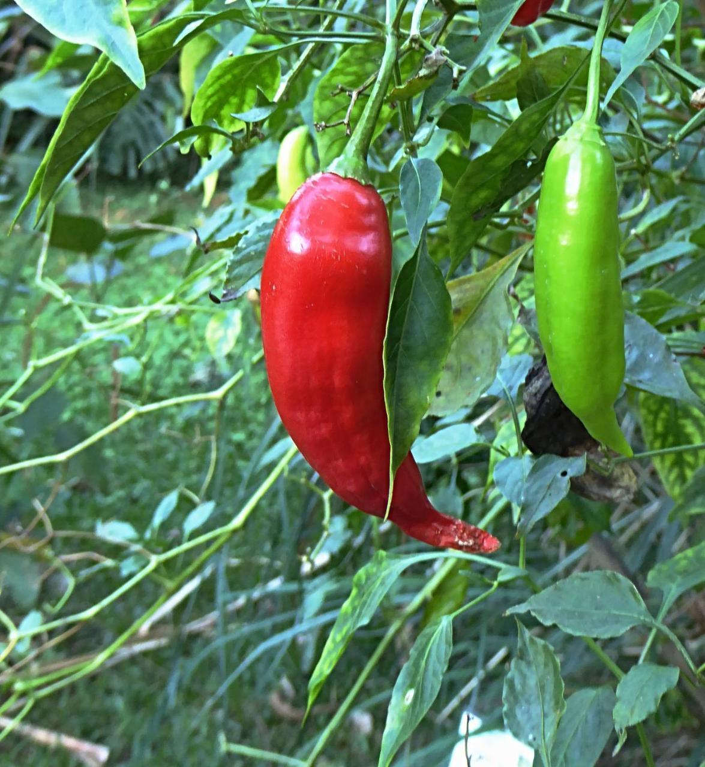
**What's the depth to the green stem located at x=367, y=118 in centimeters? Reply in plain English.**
Somewhere near 35.1cm.

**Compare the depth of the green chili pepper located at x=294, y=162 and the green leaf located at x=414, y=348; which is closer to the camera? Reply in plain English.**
The green leaf is the nearer one.

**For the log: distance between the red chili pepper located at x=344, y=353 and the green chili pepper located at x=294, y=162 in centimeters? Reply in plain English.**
23.3cm

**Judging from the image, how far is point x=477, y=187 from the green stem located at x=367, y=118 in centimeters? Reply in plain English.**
About 3.7cm.

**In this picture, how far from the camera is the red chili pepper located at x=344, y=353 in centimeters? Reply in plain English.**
Its depth is about 35.3cm.

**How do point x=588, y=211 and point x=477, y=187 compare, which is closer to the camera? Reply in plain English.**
Point x=588, y=211 is nearer the lens.

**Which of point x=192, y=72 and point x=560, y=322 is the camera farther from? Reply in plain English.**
Point x=192, y=72, it's more distant.

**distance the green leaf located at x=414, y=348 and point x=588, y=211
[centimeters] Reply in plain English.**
I get 5.9cm.

